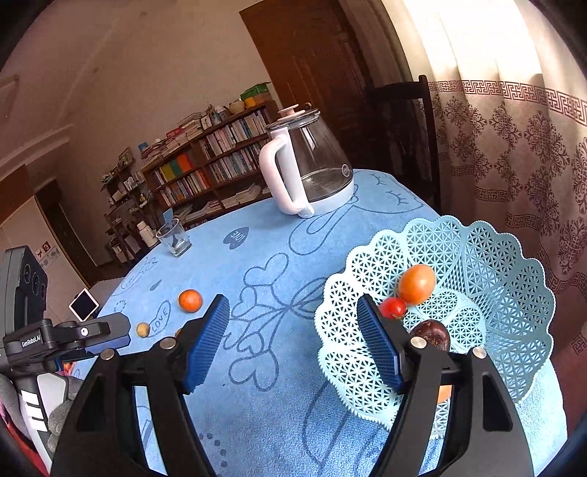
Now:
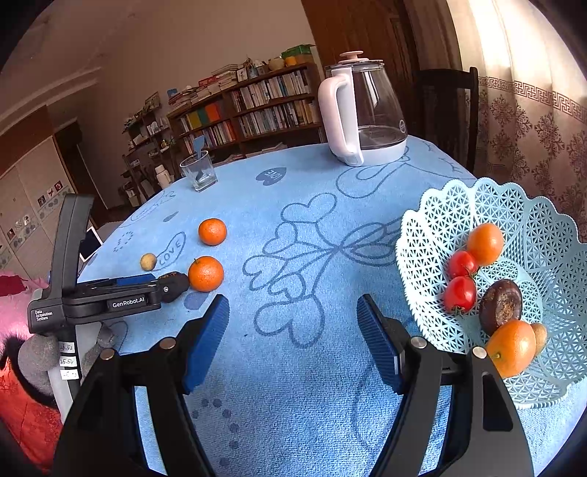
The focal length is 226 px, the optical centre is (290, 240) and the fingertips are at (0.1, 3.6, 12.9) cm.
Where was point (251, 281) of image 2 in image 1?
[224, 342]
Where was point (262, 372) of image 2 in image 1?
[237, 411]
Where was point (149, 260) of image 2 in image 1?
[144, 328]
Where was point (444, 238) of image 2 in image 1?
[376, 286]
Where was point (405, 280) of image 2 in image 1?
[325, 339]
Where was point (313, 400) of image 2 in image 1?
[274, 429]
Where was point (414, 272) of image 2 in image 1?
[339, 327]
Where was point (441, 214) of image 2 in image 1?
[371, 265]
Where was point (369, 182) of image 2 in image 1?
[317, 235]
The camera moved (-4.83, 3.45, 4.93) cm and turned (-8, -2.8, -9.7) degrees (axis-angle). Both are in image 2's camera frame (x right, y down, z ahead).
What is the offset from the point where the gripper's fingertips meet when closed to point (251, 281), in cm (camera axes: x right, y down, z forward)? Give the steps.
Match in image 1: (224, 342)
Lens distortion: too large to triangulate
Depth by eye ~ 22.5 cm
Right of the camera ~ -4.0 cm
Down from the camera ~ 4.2 cm
From the fingertips = (right, down, depth) - fingertips = (-4.0, 4.2, 22.5) - (0.1, 3.6, 12.9) = (-4.1, 0.6, 9.6) cm
If I closed now, would that point be between the fingertips? no
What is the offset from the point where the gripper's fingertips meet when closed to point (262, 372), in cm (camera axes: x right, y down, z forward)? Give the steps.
Match in image 1: (237, 411)
Lens distortion: too large to triangulate
Depth by eye ~ 14.8 cm
Right of the camera ~ -2.1 cm
Down from the camera ~ 9.9 cm
From the fingertips = (right, down, depth) - fingertips = (-2.1, 9.9, 14.8) - (0.1, 3.6, 12.9) = (-2.2, 6.3, 1.9) cm
If I closed now, would that point be between the fingertips? no
